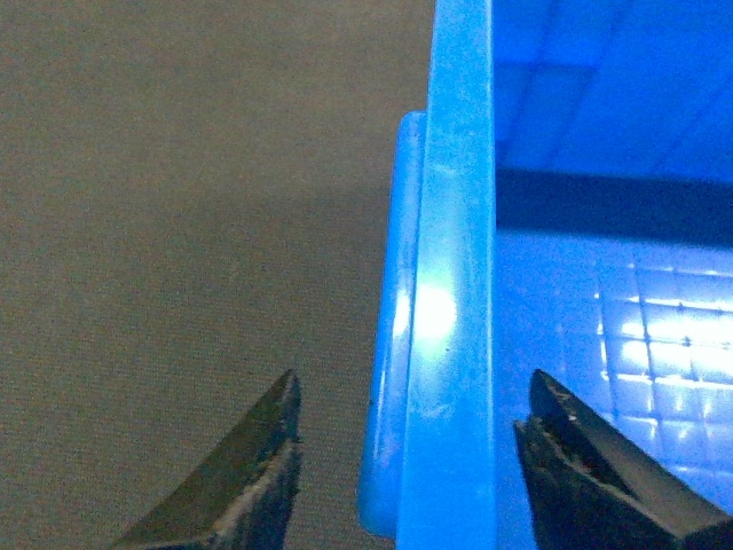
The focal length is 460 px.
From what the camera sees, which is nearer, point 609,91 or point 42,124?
point 609,91

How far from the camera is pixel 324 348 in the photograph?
0.827 ft

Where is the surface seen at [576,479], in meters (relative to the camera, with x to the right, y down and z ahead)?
(0.034, 0.033, 0.080)

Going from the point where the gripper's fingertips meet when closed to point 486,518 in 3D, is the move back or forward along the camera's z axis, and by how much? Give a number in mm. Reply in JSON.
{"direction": "back", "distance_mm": 31}

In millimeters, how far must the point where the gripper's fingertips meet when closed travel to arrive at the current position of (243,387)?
167

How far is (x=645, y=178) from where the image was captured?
29.0 centimetres

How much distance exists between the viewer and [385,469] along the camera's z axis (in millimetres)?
82

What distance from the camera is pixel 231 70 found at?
0.361m

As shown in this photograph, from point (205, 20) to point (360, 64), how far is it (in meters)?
0.144

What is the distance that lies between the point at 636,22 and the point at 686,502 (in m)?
0.204

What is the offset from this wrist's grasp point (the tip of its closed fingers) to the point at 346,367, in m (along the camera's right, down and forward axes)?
(-0.026, 0.020, 0.148)

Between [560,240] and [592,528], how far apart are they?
0.724ft

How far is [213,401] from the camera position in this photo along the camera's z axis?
23.9 centimetres

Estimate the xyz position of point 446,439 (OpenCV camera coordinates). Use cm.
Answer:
(1.1, 2.5, 7.5)

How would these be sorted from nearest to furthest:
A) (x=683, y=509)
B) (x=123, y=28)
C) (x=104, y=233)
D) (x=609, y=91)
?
(x=683, y=509) → (x=609, y=91) → (x=104, y=233) → (x=123, y=28)

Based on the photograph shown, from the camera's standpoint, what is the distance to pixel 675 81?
0.224 meters

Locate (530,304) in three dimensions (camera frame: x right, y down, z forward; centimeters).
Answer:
(8.5, 1.0, 25.8)

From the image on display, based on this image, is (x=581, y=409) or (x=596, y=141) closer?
(x=581, y=409)

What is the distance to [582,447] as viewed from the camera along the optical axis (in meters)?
0.078

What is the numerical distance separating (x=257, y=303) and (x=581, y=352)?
0.587 ft

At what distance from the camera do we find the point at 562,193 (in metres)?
0.285

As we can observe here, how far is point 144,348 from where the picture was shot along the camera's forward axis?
0.825 ft

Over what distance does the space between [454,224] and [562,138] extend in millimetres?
207

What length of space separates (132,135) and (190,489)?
12.86 inches

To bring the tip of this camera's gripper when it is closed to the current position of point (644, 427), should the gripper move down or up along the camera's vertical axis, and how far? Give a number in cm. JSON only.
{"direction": "down", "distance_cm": 4.7}

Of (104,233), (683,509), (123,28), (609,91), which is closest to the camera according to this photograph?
(683,509)

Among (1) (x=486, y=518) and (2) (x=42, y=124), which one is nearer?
(1) (x=486, y=518)
